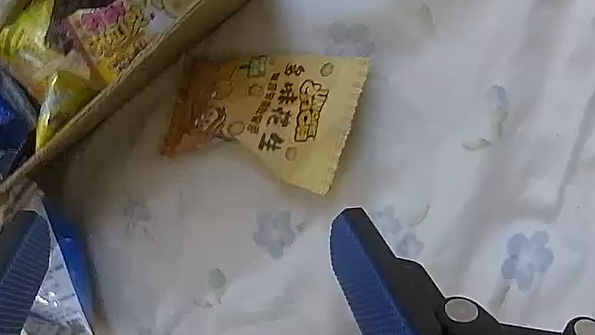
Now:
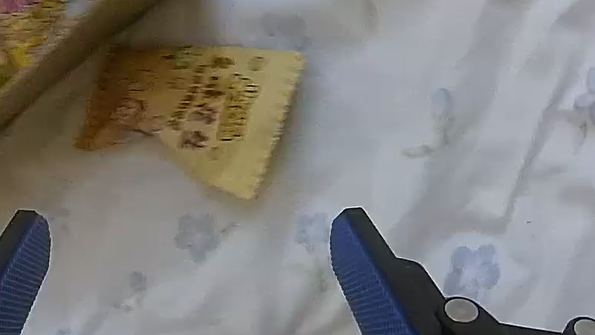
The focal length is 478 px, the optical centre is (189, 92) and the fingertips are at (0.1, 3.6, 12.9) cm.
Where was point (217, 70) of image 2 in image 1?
[290, 77]
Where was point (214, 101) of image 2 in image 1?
[289, 106]
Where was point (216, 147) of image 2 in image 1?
[292, 148]
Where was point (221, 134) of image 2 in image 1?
[296, 135]
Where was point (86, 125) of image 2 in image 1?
[168, 133]
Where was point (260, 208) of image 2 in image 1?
[333, 203]
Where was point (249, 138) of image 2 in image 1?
[322, 138]
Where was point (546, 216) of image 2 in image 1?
[594, 202]
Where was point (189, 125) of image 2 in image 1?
[266, 128]
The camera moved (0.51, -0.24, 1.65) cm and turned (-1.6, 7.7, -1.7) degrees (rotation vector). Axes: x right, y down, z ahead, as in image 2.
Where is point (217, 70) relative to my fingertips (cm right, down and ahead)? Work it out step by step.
Match in image 1: (290, 77)
Lens distortion: small
With the camera's turn undone = (290, 77) rotated by (1.6, -7.7, 1.7) degrees = (225, 66)
Parallax in x = 225 - 217 = 8 px, too small to triangulate
Depth ≈ 19.3 cm
Right of the camera = (x - centre x) · depth / focal length = (217 - 189) · 19.3 / 478 = 1.1 cm
Down from the camera = (y - centre y) · depth / focal length = (70 - 92) · 19.3 / 478 = -0.9 cm
From the fingertips = (right, down, depth) - fingertips = (1.1, -0.9, 19.3) - (0.1, 3.6, 12.9) = (1.0, -4.5, 6.4) cm
Between the fingers? no
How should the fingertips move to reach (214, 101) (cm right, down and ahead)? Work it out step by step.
Match in image 1: (289, 106)
Lens distortion: small
With the camera's turn undone = (289, 106) rotated by (1.6, -7.7, 1.7) degrees = (223, 94)
Parallax in x = 223 - 214 = 9 px, too small to triangulate
Depth ≈ 18.6 cm
Right of the camera = (x - centre x) · depth / focal length = (214 - 189) · 18.6 / 478 = 1.0 cm
Down from the camera = (y - centre y) · depth / focal length = (101 - 92) · 18.6 / 478 = 0.4 cm
From the fingertips = (right, down, depth) - fingertips = (1.0, 0.4, 18.6) - (0.1, 3.6, 12.9) = (0.9, -3.2, 5.7) cm
Between the fingers? no
